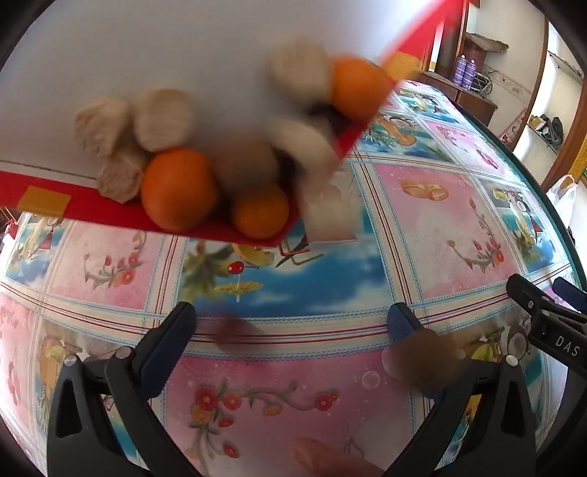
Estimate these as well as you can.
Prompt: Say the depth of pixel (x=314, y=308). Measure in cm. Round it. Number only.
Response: 11

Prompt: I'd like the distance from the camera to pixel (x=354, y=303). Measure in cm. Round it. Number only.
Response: 11

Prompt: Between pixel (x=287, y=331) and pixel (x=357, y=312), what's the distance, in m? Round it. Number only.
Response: 0.04

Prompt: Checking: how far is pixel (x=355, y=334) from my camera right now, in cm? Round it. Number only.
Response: 10

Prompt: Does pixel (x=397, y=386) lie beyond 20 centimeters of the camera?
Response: no

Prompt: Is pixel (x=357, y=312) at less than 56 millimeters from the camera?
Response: no

